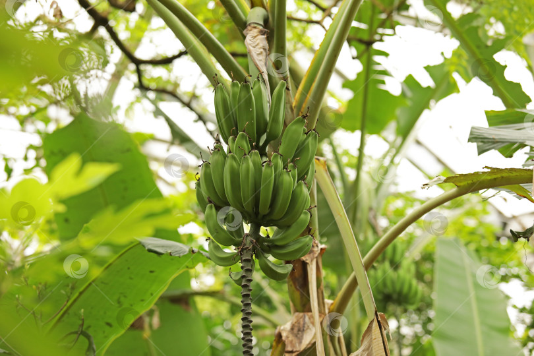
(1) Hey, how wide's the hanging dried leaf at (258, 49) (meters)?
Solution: About 0.051 meters
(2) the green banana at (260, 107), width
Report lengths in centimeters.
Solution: About 2.9 centimeters
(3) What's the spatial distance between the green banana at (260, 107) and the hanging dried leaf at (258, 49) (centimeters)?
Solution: About 16.7 centimeters
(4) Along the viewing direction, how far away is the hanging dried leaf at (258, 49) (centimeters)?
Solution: About 148.8 centimeters
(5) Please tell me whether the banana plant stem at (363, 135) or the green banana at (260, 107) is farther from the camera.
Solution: The banana plant stem
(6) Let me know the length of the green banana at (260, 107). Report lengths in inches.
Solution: About 6.1 inches
